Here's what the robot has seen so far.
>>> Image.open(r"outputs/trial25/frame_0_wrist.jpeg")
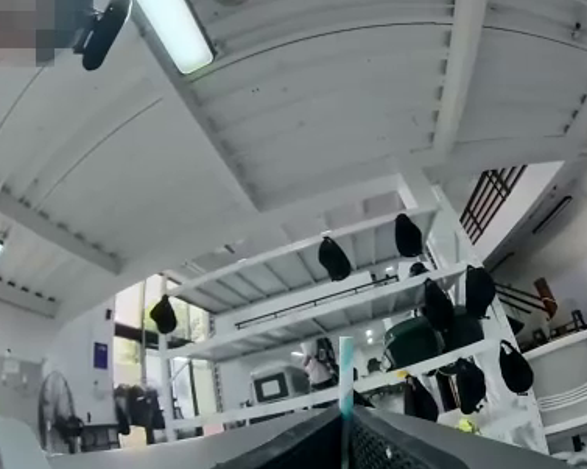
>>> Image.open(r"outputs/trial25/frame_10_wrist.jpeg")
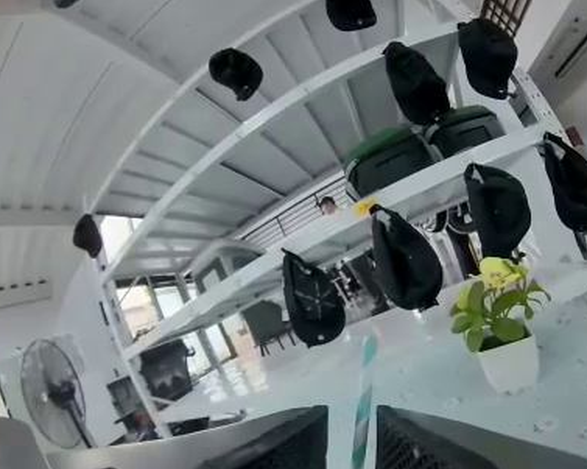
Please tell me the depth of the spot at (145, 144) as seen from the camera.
3.6 ft from the camera.

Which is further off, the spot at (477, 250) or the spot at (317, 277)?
The farther one is the spot at (477, 250).

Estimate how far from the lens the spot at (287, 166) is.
Approximately 3.6 ft.

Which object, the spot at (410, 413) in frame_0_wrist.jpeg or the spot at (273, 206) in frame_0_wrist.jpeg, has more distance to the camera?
I'd go with the spot at (273, 206) in frame_0_wrist.jpeg.

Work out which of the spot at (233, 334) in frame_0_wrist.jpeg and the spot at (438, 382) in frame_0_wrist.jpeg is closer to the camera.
The spot at (233, 334) in frame_0_wrist.jpeg is closest.

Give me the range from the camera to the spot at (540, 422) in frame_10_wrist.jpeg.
0.3 ft or so.

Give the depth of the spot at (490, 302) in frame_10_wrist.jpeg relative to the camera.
The depth is 0.6 ft.

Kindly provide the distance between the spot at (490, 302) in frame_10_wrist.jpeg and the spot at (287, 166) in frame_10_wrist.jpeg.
Best guess: 3.4 ft.

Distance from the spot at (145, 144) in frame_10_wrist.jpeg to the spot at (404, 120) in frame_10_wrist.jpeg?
About 4.1 ft, straight-line.

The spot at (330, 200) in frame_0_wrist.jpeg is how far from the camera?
Around 7.3 ft.

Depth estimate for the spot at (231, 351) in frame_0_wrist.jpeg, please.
5.1 ft.

